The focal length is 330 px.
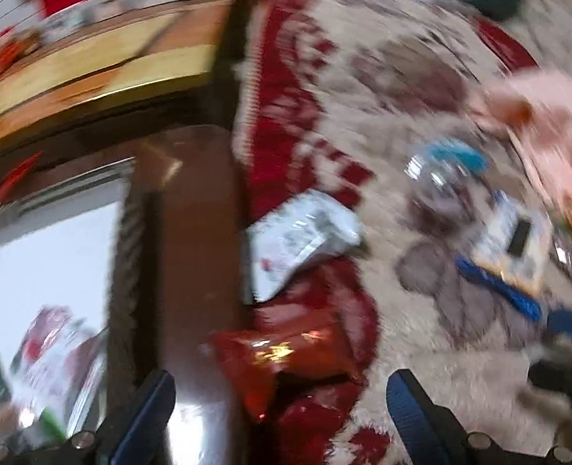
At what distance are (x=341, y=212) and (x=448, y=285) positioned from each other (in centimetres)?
8.8

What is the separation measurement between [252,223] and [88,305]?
0.451 ft

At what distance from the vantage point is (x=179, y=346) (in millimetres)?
168

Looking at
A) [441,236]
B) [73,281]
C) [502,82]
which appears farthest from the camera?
[502,82]

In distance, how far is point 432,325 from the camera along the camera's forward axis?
17.0 centimetres

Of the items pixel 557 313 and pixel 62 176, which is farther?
pixel 62 176

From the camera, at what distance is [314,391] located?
164 mm

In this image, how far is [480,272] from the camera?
0.604ft

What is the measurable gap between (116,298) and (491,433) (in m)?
0.227

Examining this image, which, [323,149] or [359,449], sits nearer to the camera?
[359,449]

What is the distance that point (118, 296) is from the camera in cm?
15.8

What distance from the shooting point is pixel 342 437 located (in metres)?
0.146

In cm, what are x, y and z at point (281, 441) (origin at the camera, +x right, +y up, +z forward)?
(-0.2, -11.2, 14.9)

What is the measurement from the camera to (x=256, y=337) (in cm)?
16.0

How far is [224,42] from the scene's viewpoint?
599 millimetres

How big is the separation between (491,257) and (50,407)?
0.289 metres

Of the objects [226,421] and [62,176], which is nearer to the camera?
[226,421]

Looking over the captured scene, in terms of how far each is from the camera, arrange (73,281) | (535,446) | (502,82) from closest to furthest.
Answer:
(535,446) → (73,281) → (502,82)

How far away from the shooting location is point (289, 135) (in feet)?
1.063

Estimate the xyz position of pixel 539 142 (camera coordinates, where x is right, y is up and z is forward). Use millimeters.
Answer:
(299, 122, 291)

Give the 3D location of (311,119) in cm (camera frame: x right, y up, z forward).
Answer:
(2.7, 12.4, 33.9)

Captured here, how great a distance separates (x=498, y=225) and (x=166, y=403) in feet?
0.807

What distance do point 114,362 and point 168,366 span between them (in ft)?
0.119
